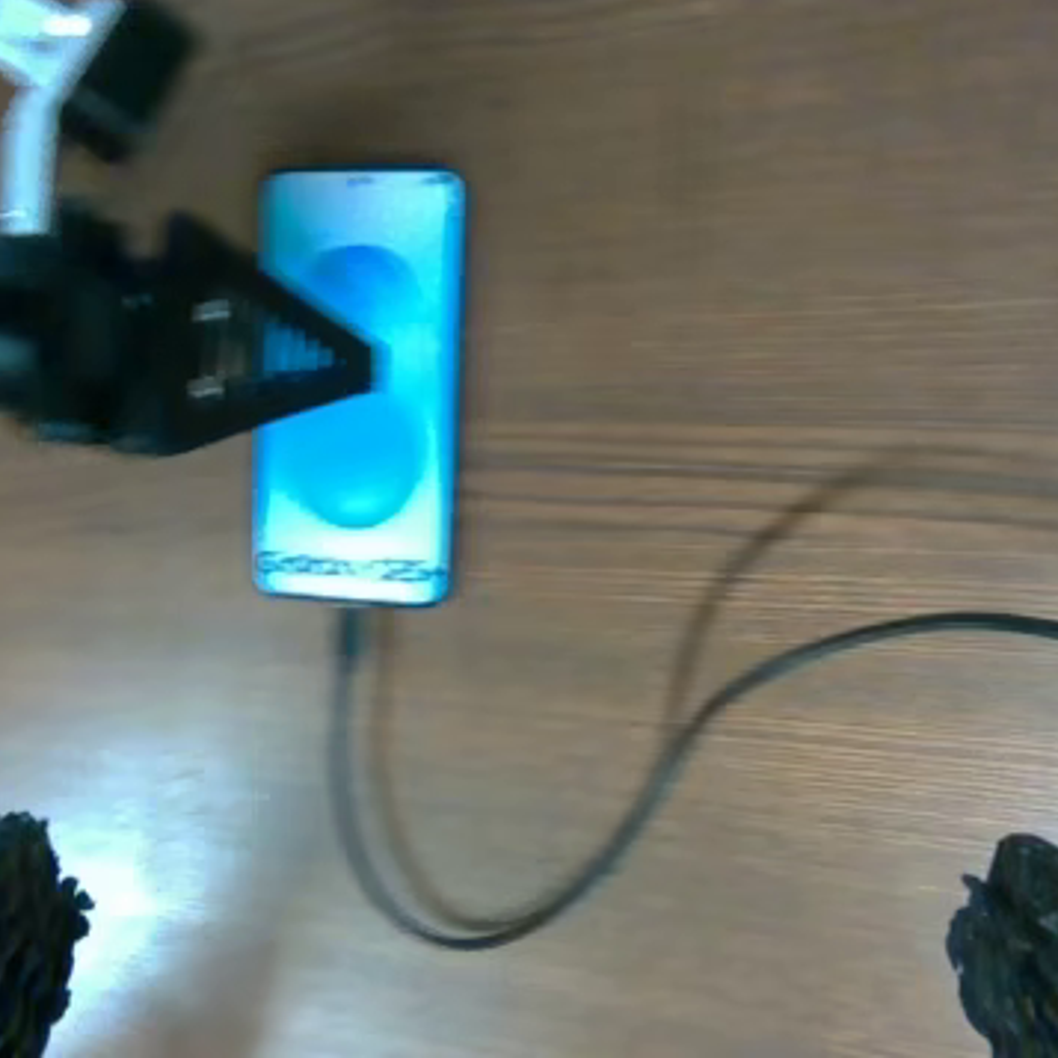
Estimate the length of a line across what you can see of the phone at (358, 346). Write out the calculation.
Physical size ≈ 15.9 cm
Edges: (350, 599), (364, 169)
Size in pixels = √((364 − 350)² + (599 − 169)²) = 430 px
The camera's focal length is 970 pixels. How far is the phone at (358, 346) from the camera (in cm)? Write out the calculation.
Depth = focal length × physical size ÷ size in pixels = 970 × 15.9 ÷ 430 = 35.9 cm
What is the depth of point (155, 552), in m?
0.41
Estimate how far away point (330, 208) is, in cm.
35.6
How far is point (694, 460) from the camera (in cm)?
32.8
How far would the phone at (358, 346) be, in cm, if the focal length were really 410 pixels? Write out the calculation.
Depth = focal length × physical size ÷ size in pixels = 410 × 15.9 ÷ 430 = 15.2 cm
